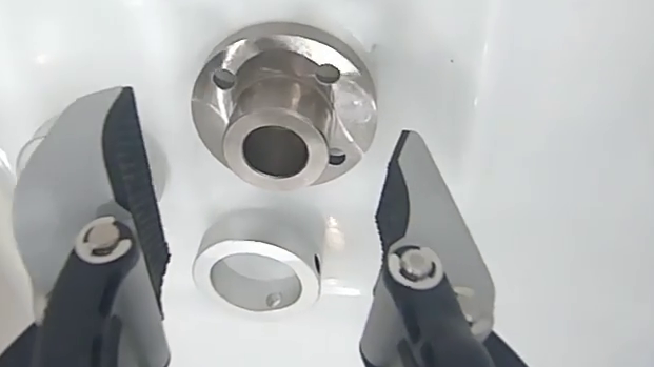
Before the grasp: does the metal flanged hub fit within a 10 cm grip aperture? Yes
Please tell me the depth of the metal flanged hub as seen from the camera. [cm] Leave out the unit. 13.3
